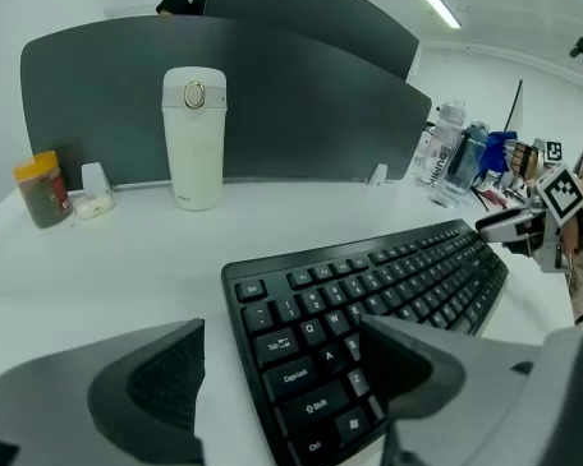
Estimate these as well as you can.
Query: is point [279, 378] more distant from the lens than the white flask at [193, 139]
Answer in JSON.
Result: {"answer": false}
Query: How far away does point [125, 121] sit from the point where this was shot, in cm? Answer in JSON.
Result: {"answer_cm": 17.9}
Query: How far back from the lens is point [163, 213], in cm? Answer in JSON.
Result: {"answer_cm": 22.3}
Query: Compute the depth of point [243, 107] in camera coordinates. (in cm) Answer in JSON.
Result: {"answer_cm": 24.2}
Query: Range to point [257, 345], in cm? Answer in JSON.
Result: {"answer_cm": 10.2}
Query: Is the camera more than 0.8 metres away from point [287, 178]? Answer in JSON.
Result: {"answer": false}
